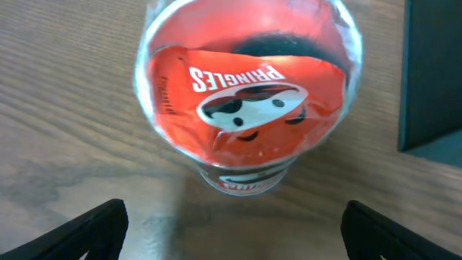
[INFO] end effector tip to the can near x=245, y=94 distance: 52 millimeters.
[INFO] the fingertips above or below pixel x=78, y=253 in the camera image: Above.
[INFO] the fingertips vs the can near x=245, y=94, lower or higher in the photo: Lower.
